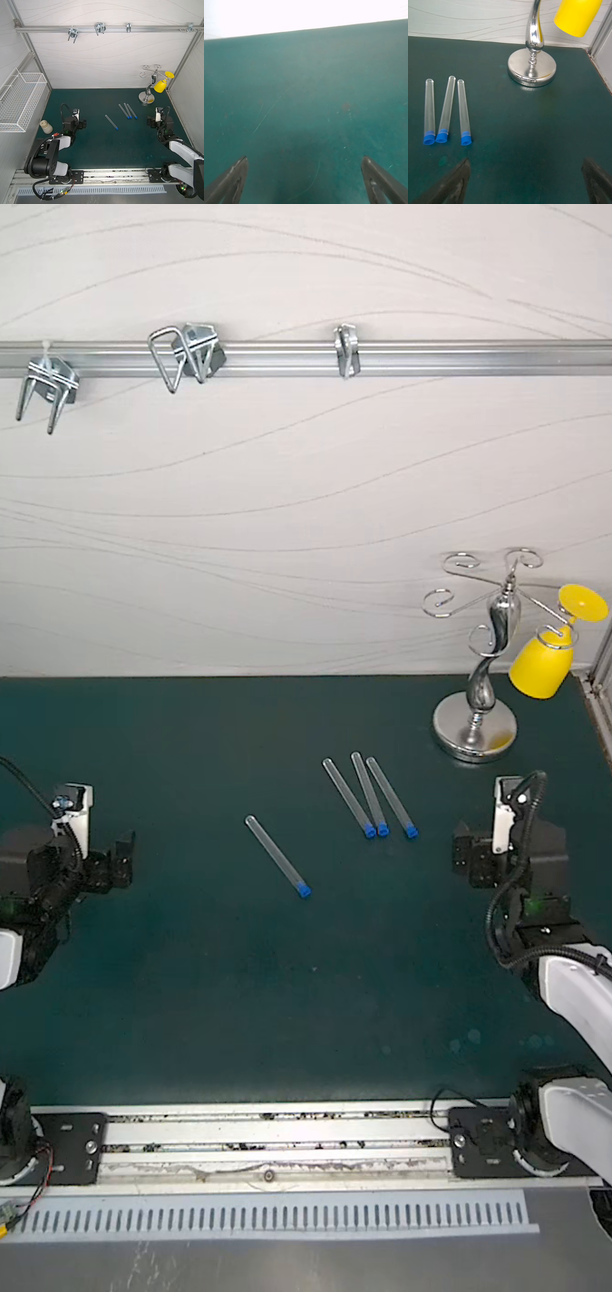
Check whether the end effector's approach axis comes within 9.6 millimetres of the chrome stand at column 531, row 67.
A. Yes
B. No

B.

In the direction the fingers point, how far is the chrome stand at column 531, row 67 ahead of the jaws?
A. 272 millimetres
B. 180 millimetres

A.

